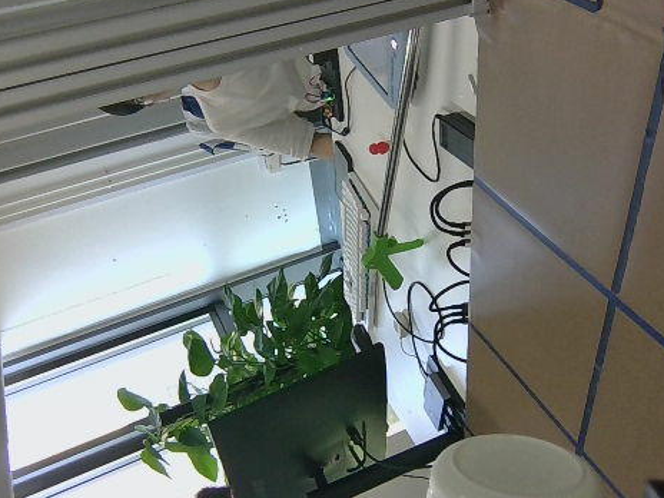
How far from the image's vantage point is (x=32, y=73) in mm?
496

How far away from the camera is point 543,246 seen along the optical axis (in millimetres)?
680

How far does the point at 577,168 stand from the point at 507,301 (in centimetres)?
25.1

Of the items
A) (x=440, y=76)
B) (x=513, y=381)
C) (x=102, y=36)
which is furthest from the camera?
(x=440, y=76)

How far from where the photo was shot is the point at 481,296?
33.67 inches

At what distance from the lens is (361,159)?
1333mm

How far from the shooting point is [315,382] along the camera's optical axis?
1096 millimetres

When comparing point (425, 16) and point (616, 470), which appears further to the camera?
point (616, 470)

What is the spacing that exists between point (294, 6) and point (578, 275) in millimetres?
363

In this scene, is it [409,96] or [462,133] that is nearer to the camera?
[462,133]

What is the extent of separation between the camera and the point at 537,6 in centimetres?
56.4

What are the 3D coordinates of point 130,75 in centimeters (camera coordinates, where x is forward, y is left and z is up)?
(52.4, 15.3, 13.3)

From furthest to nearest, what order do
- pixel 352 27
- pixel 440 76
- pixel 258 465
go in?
pixel 258 465
pixel 440 76
pixel 352 27

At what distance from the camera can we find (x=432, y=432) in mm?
1446

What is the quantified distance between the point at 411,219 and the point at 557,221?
56.4cm

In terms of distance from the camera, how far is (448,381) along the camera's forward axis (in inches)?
49.38

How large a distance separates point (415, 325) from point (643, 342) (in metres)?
0.779

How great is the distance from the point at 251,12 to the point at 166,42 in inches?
2.76

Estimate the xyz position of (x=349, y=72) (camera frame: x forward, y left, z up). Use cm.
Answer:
(123.9, -3.4, 32.7)

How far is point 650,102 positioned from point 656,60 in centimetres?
3.2

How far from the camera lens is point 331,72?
130.4 centimetres

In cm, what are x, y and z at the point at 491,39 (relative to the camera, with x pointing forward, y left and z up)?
(64.4, -15.6, 20.5)

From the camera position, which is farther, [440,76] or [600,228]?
[440,76]
